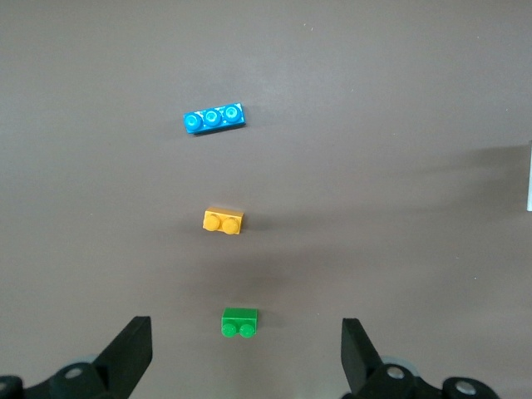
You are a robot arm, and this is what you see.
Query: Going from the blue brick near (x=226, y=116) to the green brick near (x=237, y=319), what are the camera-frame left/right, up/down and forward/back distances? (Unit: inches) Positive means right and up and forward.
Result: [0.4, -13.6, 3.1]
Query: Would the fingers be to the right of the yellow block near (x=219, y=219) in this picture?
Result: yes
Query: To get to the blue brick near (x=226, y=116), does the yellow block near (x=219, y=219) need to travel up or down in the frame?
Result: up
